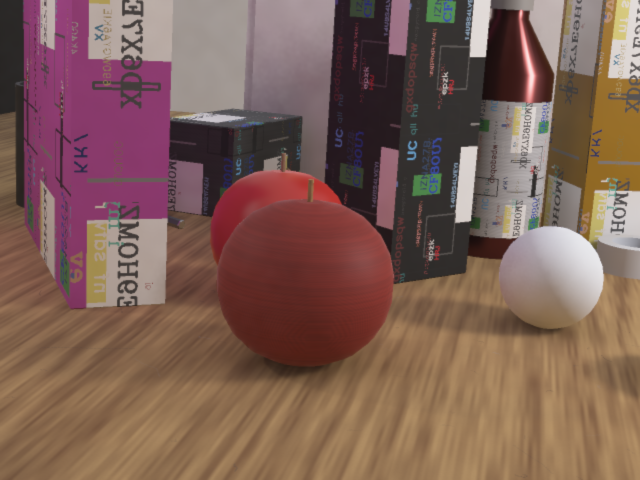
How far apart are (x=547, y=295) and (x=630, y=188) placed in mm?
223

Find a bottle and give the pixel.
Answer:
[510,132]

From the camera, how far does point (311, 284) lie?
45.7 cm

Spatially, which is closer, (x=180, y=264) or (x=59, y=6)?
(x=59, y=6)

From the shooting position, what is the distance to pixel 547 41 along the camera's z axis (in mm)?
876

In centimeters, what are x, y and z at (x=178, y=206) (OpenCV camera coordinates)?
(-10.9, -2.6, 82.0)

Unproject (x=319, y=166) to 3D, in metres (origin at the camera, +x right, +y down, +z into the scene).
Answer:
(0.000, -0.063, 0.919)

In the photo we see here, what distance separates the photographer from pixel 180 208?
81.9cm

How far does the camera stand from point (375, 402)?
0.46 m

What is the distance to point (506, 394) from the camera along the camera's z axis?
0.47 m

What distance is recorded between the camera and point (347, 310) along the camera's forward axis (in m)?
0.46

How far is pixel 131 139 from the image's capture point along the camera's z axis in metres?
0.55

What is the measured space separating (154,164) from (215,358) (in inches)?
4.66

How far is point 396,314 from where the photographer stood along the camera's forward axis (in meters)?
0.59

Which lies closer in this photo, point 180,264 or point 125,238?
point 125,238

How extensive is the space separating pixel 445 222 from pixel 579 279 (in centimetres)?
13.1

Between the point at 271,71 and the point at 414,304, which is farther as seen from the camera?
the point at 271,71
